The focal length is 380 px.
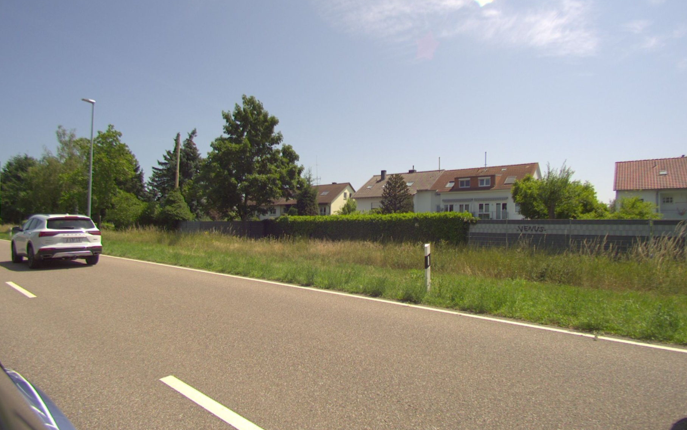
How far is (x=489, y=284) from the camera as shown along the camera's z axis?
9.19m

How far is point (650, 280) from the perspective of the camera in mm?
8090

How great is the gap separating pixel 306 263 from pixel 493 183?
37.6m

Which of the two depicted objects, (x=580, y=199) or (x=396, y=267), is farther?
(x=580, y=199)

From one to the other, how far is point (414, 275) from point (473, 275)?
157 cm

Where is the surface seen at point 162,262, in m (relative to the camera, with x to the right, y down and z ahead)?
(-7.00, 1.77, 14.51)

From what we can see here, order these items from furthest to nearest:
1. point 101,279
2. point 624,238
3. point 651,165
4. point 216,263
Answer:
point 651,165 → point 624,238 → point 216,263 → point 101,279

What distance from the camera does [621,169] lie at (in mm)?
41562

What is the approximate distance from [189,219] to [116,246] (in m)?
27.4

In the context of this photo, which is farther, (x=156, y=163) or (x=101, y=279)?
(x=156, y=163)

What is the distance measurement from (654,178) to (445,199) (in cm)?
2105

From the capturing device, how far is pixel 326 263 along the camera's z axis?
12.9 m

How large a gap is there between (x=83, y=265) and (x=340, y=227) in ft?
47.1

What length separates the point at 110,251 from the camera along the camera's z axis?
11.6 metres

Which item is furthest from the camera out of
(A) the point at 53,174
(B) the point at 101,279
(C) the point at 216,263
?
(A) the point at 53,174

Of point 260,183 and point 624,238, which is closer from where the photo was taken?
point 624,238

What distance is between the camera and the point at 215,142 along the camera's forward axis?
82.3ft

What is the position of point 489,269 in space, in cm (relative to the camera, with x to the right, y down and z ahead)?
(393, 141, 1016)

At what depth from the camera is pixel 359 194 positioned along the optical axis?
190ft

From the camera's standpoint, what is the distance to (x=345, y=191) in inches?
2595

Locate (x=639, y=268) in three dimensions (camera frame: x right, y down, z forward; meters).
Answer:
(6.47, 1.13, 8.30)

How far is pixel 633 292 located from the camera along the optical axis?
7.93 meters

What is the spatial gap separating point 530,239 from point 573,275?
8149 millimetres
